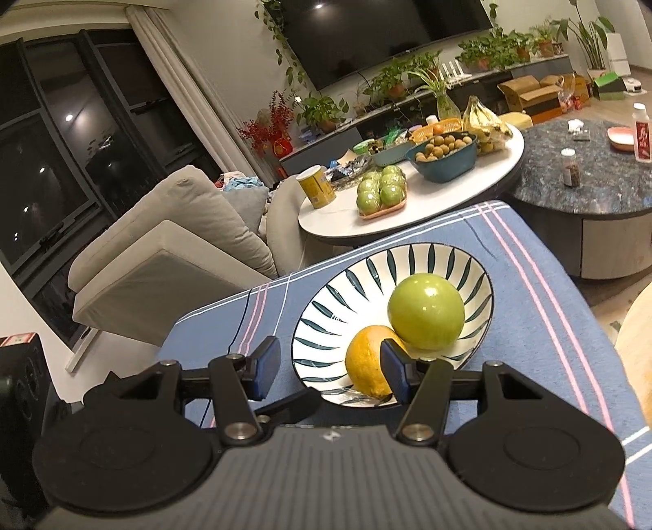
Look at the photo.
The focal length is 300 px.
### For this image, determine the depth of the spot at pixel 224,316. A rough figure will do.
~45 cm.

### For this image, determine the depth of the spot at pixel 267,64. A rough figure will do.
~206 cm.

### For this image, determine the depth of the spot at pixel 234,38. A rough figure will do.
~191 cm.

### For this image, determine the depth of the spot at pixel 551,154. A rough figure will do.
~69 cm.

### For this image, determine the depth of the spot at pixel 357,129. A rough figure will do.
~217 cm.

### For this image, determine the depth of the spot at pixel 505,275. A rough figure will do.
~25 cm.

